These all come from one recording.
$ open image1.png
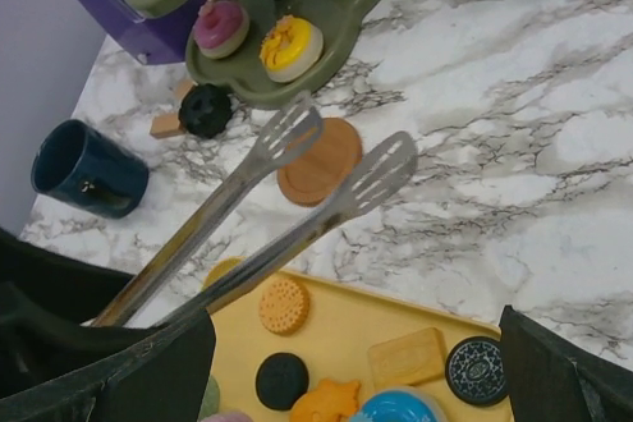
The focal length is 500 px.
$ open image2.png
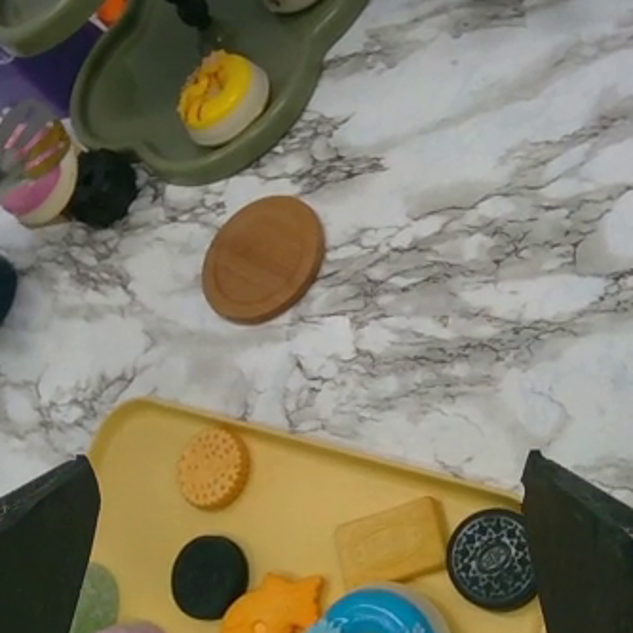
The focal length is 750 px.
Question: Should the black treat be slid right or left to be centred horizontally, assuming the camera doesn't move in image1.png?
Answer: left

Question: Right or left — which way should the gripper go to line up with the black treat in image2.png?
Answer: right

